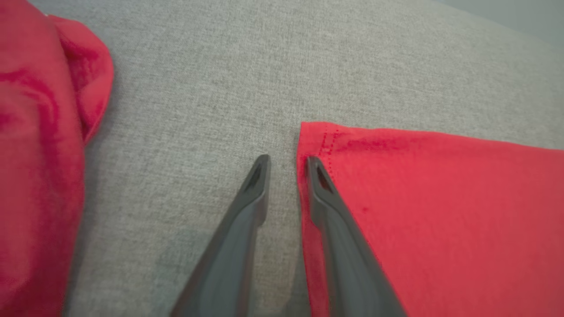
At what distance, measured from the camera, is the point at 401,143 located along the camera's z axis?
0.111m

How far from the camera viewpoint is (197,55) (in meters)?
0.113

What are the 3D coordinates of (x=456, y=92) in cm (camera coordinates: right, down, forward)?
(11.3, -3.8, 13.6)

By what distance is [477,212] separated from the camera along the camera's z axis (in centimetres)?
10.4

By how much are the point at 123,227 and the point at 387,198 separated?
0.109m

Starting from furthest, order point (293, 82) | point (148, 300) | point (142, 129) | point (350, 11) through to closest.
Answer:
point (350, 11)
point (293, 82)
point (142, 129)
point (148, 300)

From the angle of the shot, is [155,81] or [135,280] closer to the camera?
[135,280]

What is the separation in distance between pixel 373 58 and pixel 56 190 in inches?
6.35

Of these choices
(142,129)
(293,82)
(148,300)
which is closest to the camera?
(148,300)

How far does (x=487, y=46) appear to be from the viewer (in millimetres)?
170

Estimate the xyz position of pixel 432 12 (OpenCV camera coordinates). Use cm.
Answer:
(12.7, -11.7, 17.6)

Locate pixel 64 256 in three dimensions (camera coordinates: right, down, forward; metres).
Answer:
(-0.067, 0.033, 0.063)

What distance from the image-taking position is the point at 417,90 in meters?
0.130

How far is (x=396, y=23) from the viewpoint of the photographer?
0.158 m

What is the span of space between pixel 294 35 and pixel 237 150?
8.5 centimetres

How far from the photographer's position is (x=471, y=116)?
0.424 feet

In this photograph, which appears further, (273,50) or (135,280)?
(273,50)

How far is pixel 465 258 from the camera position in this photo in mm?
94

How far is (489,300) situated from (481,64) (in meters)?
0.159

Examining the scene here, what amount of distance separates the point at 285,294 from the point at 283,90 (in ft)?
0.297

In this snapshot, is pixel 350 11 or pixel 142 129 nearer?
pixel 142 129

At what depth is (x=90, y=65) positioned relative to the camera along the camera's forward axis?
3.79 inches

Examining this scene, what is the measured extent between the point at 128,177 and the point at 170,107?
35mm
